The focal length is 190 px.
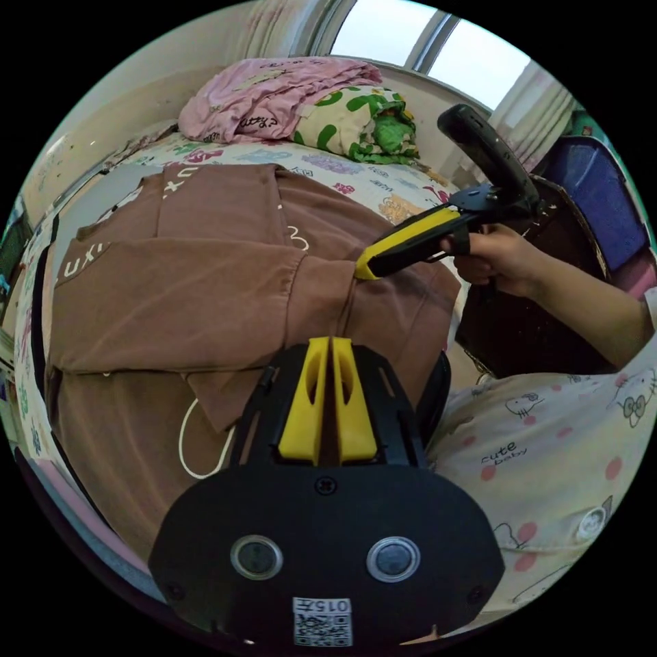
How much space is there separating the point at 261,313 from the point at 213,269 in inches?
3.16

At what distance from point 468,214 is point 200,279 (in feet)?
0.862

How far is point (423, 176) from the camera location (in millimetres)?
578

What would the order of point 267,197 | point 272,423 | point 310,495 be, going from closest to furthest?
1. point 310,495
2. point 272,423
3. point 267,197

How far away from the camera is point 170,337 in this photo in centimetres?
13.8

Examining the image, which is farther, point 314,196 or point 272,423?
point 314,196

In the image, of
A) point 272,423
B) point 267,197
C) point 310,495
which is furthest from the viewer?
point 267,197

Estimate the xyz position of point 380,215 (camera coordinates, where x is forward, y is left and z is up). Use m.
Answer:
(0.326, -0.097, 0.235)

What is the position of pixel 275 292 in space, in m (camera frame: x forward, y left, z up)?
(0.177, 0.053, 0.041)

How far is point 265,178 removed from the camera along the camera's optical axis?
0.262m

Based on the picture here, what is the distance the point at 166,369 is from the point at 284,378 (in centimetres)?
12.8

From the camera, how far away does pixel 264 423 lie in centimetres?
6.9

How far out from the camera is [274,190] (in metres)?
0.249

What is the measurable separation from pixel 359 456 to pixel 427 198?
0.665m

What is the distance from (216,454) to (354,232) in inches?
12.43

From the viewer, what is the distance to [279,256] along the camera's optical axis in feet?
0.613

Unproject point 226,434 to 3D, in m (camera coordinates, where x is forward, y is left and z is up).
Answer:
(0.129, 0.083, -0.079)

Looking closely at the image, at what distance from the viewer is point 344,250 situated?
239 millimetres

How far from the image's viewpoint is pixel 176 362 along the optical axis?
0.131 metres

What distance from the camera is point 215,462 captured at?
117 millimetres

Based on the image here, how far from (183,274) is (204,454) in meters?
0.178

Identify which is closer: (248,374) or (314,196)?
(248,374)
